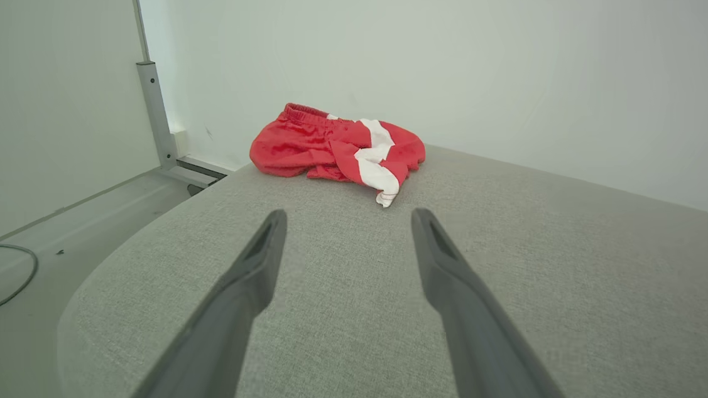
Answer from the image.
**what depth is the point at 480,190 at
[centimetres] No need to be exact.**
approx. 39 cm

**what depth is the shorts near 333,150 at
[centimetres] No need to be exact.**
approx. 39 cm

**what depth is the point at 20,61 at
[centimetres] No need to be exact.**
approx. 56 cm

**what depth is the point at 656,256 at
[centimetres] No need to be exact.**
approx. 30 cm

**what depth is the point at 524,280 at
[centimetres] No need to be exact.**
approx. 26 cm

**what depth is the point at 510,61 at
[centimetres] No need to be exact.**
approx. 60 cm

